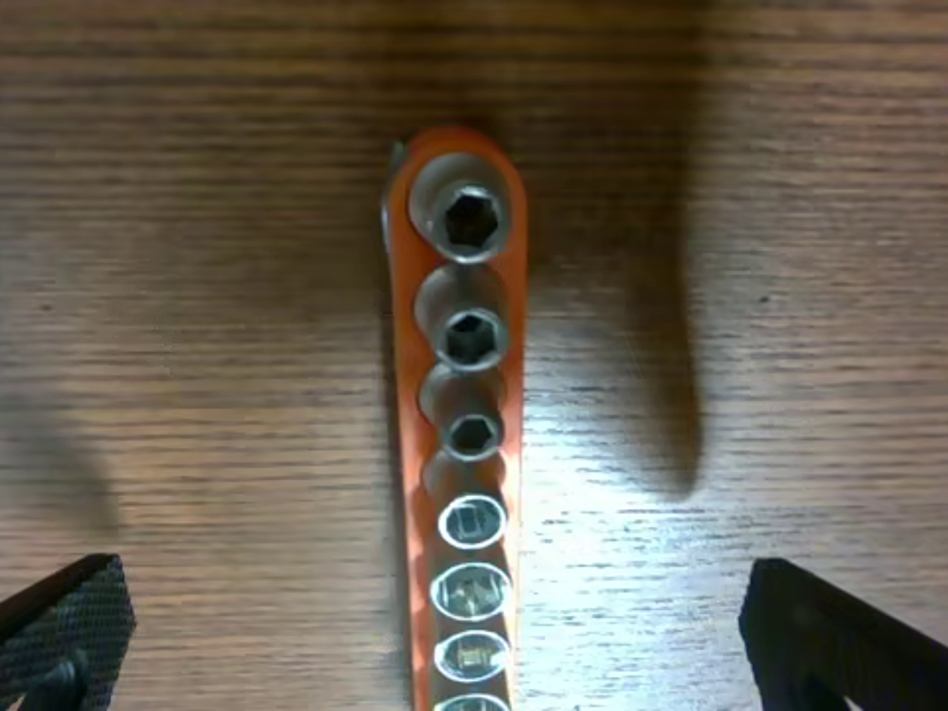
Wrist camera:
For the TCP to aim directly at the orange socket rail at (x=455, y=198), the required in-plane correction is 0.3 centimeters to the right and 5.8 centimeters up.
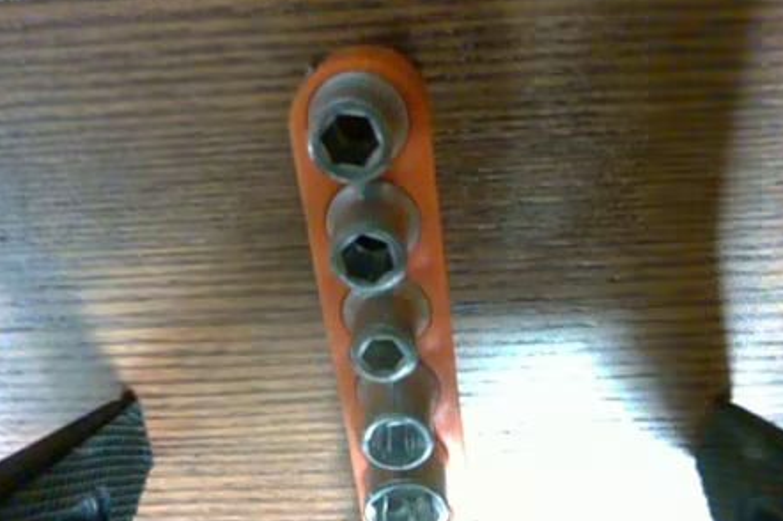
For the TCP to aim directly at the orange socket rail, the required in-plane correction is 0.5 centimeters to the left and 6.0 centimeters up.
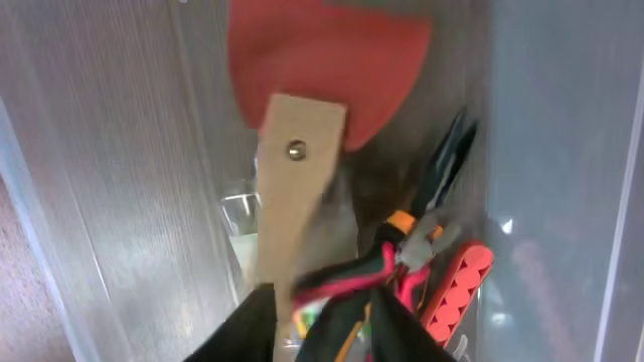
For the TCP to aim directly at the red-bladed wooden-handled scraper, the required in-plane correction is 0.3 centimeters to the right and 5.9 centimeters up.
